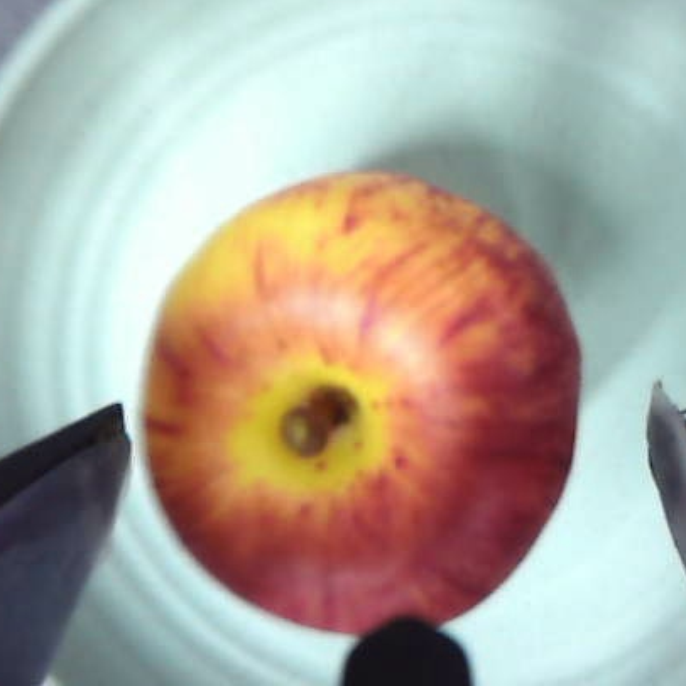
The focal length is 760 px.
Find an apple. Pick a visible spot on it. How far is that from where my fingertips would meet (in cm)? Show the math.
Where the fingertips would meet: pixel (394, 424), depth ~ 13.4 cm
Apple: pixel (365, 381), depth ~ 10.3 cm
Ahead = object depth - fingertip depth = 10.3 - 13.4 = -3.1 cm
Right of the fingertips ~ -0.4 cm
Down from the fingertips ~ -1.2 cm
Total distance = sqrt(ahead**2 + right**2 + down**2) = sqrt((-3.1)**2 + (-0.4)**2 + (-1.2)**2) = 3.3 cm
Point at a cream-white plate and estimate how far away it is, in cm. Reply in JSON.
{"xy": [575, 51], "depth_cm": 15.9}
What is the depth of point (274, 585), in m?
0.111
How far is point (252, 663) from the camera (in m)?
0.178
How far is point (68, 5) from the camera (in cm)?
14.3
